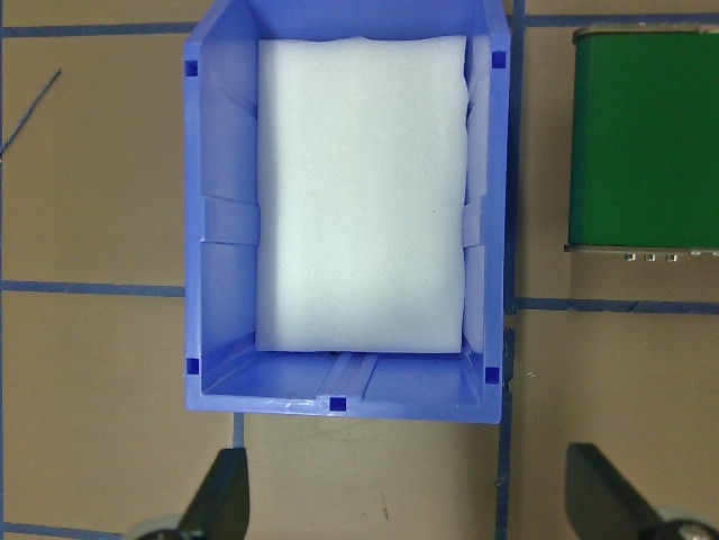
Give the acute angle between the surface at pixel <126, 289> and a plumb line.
90°
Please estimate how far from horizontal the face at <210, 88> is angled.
88°
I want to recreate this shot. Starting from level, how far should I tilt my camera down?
83°
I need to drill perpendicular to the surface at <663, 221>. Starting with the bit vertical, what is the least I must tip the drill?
1°
